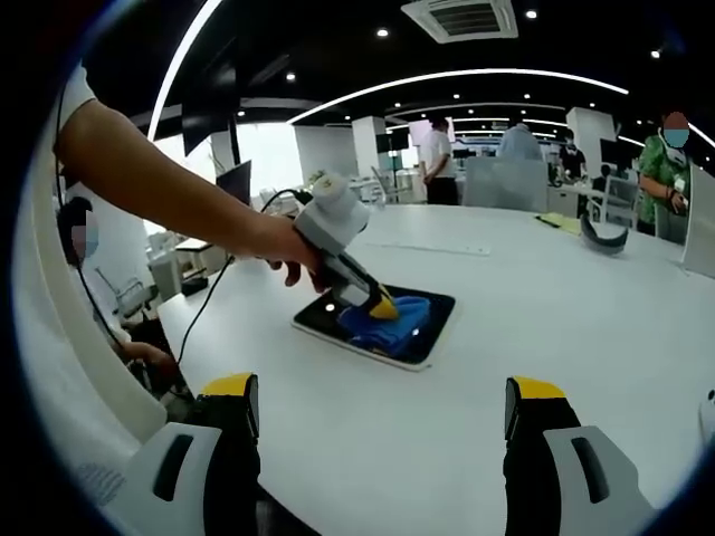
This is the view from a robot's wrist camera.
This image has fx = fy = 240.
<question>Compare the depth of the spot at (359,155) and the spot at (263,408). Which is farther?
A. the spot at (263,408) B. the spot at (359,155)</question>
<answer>B</answer>
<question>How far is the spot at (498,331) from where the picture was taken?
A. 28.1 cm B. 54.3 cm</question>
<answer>A</answer>
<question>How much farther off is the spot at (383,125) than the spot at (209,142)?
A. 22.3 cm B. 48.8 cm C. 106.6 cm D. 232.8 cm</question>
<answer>D</answer>
